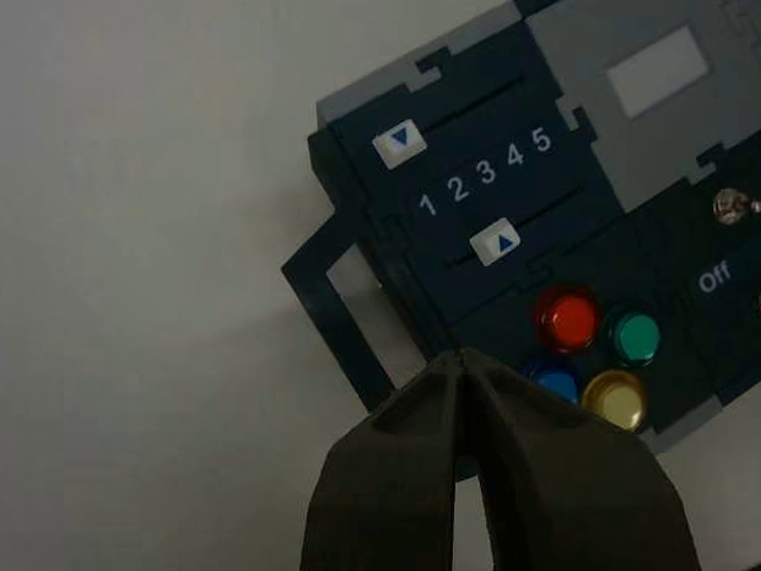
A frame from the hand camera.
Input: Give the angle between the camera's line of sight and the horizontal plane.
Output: 83 degrees
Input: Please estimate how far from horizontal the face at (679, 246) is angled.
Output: 1 degree
